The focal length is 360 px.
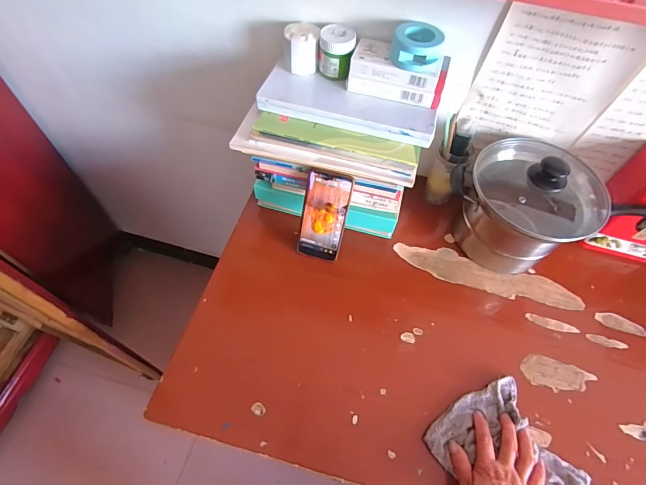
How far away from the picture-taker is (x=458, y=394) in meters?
0.553

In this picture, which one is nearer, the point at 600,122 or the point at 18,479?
the point at 600,122

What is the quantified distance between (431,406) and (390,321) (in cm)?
14.3

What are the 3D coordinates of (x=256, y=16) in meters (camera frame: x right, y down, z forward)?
(-0.111, -0.375, 0.597)

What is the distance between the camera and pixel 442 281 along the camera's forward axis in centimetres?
66.2

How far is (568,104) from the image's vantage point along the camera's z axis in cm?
58.3

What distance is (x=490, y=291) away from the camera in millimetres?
654

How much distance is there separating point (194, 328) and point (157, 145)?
69.2 cm

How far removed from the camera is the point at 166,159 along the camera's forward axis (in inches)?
43.97

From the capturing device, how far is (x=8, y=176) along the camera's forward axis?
81.8cm

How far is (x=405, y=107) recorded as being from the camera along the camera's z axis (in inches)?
22.58

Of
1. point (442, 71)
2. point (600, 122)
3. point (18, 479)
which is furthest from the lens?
point (18, 479)

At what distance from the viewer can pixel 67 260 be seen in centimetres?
115.3

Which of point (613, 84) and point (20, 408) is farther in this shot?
point (20, 408)

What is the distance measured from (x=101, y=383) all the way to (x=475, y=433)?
127.2cm

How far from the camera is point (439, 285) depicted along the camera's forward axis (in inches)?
25.91

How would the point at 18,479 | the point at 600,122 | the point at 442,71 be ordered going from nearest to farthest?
the point at 442,71
the point at 600,122
the point at 18,479

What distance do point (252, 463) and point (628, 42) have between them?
1370 mm

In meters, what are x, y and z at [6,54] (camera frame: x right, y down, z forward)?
(-0.702, -0.417, 0.798)

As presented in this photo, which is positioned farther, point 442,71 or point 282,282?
point 282,282

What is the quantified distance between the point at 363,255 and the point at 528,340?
12.34 inches

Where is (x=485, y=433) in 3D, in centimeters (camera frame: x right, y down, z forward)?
(22.8, 26.8, 50.3)

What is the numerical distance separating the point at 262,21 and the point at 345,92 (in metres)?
0.188
